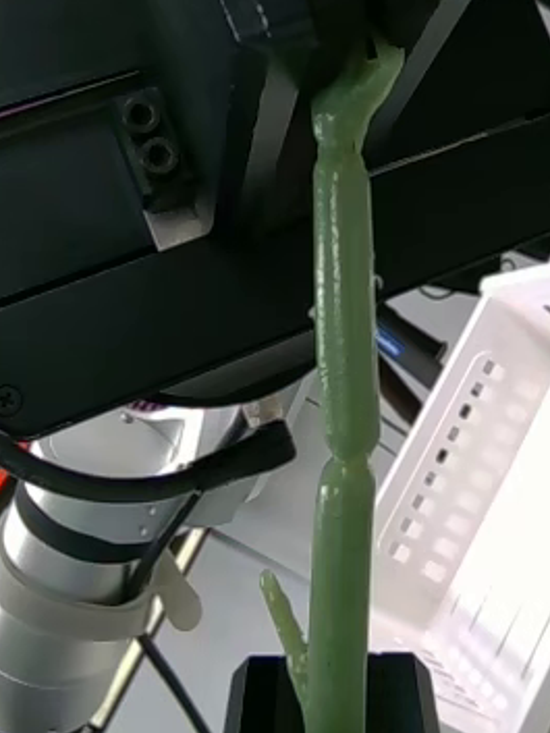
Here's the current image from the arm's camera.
<question>Estimate how far from the lens the spot at (231,634) is. (in cm)</question>
<answer>232.9</answer>
<question>Is the spot at (113,468) or is the spot at (270,131) the farther one from the camera?</question>
<answer>spot at (113,468)</answer>
<question>The spot at (94,667): less than 16 cm from camera?</question>
<answer>No.</answer>
